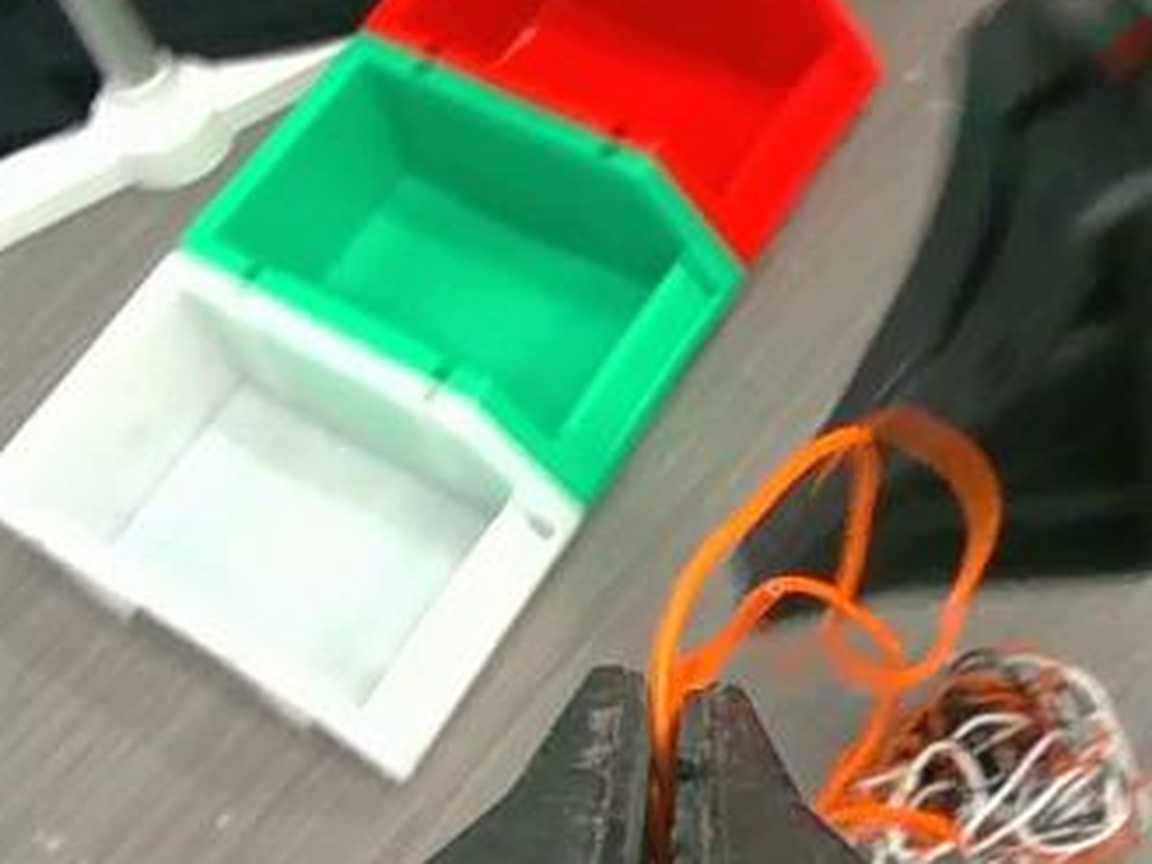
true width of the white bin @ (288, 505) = 11.9 centimeters.
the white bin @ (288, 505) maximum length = 18.5 centimeters.
